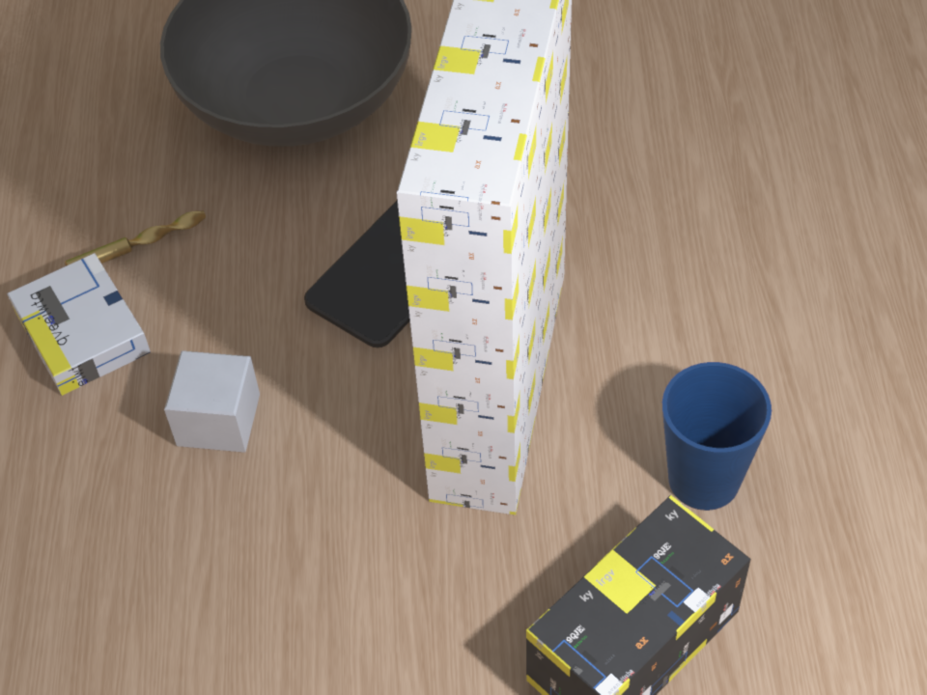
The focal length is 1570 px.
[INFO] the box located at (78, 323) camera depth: 44.3 inches
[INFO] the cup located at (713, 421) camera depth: 41.2 inches
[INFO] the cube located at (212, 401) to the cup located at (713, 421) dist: 13.2 inches
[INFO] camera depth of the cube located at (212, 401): 41.4 inches
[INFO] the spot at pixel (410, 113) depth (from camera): 50.0 inches
